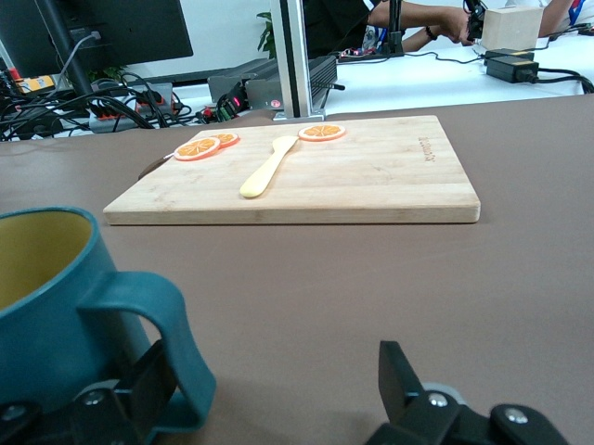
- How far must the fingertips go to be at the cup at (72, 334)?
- 85mm
